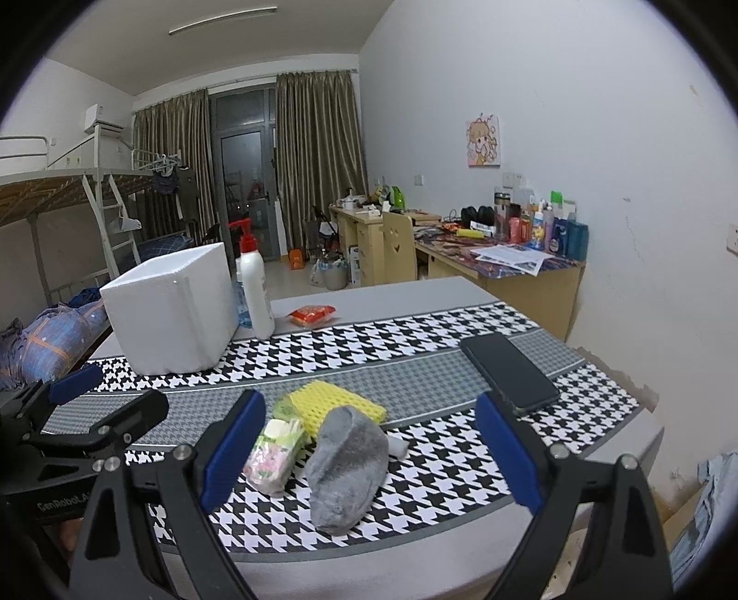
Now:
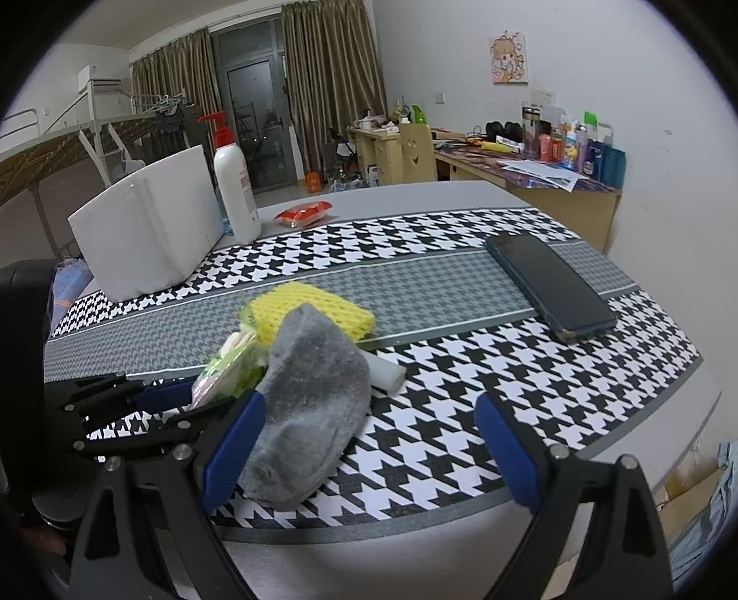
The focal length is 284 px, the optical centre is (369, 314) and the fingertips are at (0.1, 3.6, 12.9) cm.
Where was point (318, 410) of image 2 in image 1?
[359, 470]
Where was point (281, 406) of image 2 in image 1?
[337, 469]
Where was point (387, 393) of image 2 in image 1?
[397, 458]
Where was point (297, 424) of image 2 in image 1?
[347, 479]
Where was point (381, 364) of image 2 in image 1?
[393, 440]
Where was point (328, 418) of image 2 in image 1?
[366, 475]
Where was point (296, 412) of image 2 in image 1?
[345, 472]
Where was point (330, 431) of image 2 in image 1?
[368, 482]
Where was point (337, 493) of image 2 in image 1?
[373, 521]
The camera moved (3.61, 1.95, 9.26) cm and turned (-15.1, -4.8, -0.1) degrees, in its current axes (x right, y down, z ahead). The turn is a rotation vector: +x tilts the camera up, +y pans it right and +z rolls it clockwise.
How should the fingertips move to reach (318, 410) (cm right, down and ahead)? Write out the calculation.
Same point in image 1: (359, 470)
Lens distortion: significant, but it mostly cancels in the depth
With the camera's turn undone = (359, 470) rotated by (15.1, 4.8, 0.1) degrees = (383, 383)
Shift in x = 383 - 318 = 65 px
Pixels from centre = 383 - 369 = 14 px
Depth = (focal length · move right - pixels from centre · move ahead) / shift = (284 · 3.61 - 14 · 9.26) / 65 = (1025.24 - 129.64) / 65 = 895.6 / 65 = 13.8 cm
Right of the camera ≈ -2.6 cm
Down from the camera ≈ 4.9 cm
Offset = (right, down, depth) - fingertips = (-2.6, 4.9, 13.8) - (0.1, 3.6, 12.9) = (-2.7, 1.3, 0.9) cm
Between the fingers? maybe
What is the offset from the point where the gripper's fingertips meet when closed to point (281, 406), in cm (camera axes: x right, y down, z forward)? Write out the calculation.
Same point in image 1: (337, 469)
Lens distortion: significant, but it mostly cancels in the depth
With the camera's turn undone = (337, 469) rotated by (15.1, 4.8, 0.1) degrees = (363, 382)
Shift in x = 363 - 281 = 82 px
Pixels from centre = 363 - 369 = -6 px
Depth = (focal length · move right - pixels from centre · move ahead) / shift = (284 · 3.61 - (-6) · 9.26) / 82 = (1025.24 - (-55.56)) / 82 = 1080.8 / 82 = 13.2 cm
Right of the camera ≈ -4.4 cm
Down from the camera ≈ 4.7 cm
Offset = (right, down, depth) - fingertips = (-4.4, 4.7, 13.2) - (0.1, 3.6, 12.9) = (-4.5, 1.1, 0.3) cm
Between the fingers? maybe
